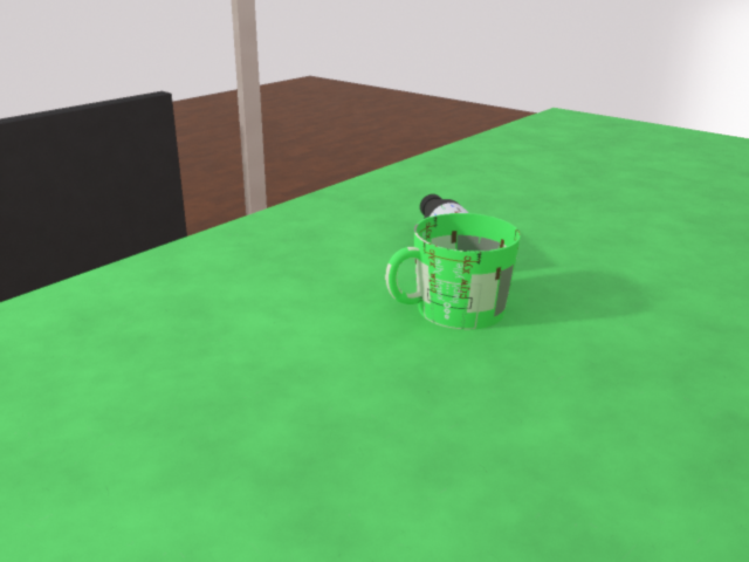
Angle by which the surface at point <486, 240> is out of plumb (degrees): 5 degrees
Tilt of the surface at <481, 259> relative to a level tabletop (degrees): 87 degrees
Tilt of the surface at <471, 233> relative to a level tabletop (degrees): 86 degrees
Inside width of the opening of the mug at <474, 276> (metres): 0.092 m
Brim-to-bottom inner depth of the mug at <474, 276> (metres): 0.074 m
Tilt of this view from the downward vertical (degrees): 64 degrees
